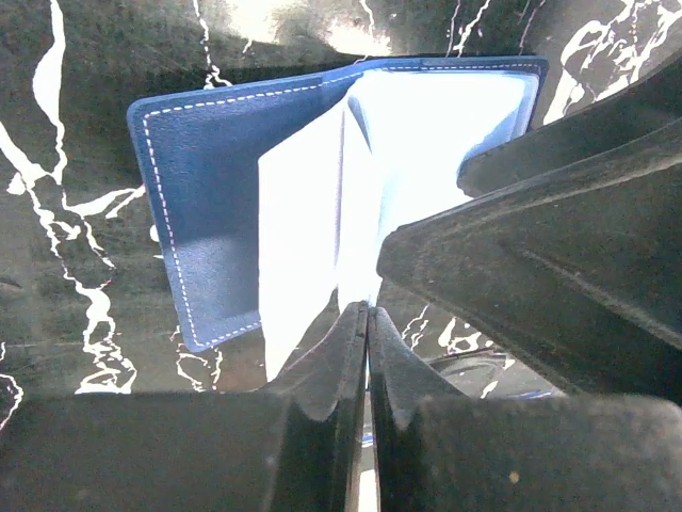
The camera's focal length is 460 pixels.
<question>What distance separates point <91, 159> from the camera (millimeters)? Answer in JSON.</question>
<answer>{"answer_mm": 155}</answer>
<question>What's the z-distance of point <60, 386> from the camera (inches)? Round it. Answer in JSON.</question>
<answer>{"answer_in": 9}</answer>
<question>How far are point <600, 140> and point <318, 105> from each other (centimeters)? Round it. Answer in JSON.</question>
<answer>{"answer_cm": 10}</answer>
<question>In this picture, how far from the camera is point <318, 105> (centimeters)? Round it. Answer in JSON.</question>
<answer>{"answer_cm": 17}</answer>
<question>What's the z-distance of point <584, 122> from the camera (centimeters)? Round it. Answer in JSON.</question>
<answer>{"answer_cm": 16}</answer>
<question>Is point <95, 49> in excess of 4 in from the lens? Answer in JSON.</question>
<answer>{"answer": true}</answer>
